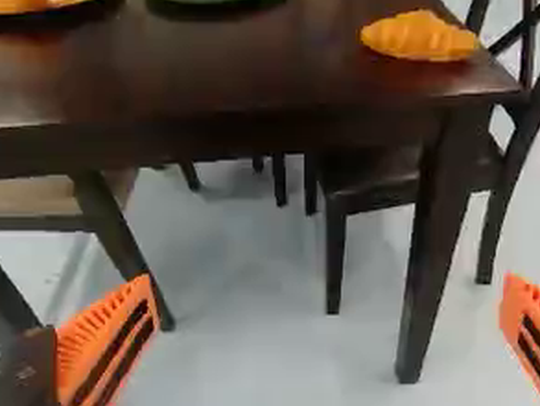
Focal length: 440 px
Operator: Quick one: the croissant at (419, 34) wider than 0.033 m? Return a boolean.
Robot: True
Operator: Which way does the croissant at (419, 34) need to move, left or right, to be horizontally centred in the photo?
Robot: Left.
